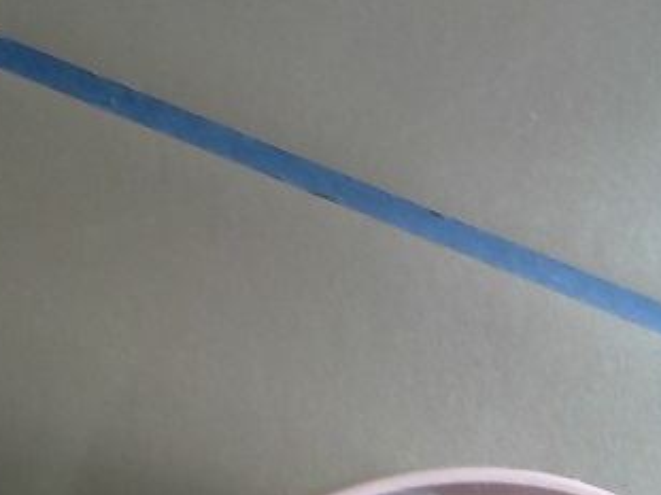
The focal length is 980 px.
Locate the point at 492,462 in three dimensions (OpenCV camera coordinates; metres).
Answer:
(0.055, 0.074, 0.345)

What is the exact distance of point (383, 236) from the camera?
33.9 centimetres

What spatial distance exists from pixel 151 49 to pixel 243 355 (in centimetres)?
10.5

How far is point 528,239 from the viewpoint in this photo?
354mm

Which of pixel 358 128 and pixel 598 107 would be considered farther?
pixel 598 107

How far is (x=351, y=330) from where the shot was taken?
0.335 meters

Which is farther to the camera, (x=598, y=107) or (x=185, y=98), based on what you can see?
(x=598, y=107)

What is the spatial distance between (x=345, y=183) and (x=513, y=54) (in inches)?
3.00

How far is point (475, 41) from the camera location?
353mm

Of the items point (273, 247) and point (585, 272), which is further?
point (585, 272)

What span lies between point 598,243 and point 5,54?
0.699 feet

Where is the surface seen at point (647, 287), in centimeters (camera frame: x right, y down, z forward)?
(11.1, 1.5, 36.5)

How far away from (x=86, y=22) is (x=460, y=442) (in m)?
0.189

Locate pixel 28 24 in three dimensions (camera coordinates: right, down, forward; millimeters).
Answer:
(-97, -72, 311)

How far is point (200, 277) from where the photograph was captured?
32.2 centimetres

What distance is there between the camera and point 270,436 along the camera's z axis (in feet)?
1.068

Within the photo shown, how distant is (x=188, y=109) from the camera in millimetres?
324

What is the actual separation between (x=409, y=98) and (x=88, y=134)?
0.110m

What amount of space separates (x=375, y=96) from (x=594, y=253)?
96 millimetres

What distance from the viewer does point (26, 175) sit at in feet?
1.012

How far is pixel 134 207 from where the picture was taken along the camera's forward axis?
31.7cm
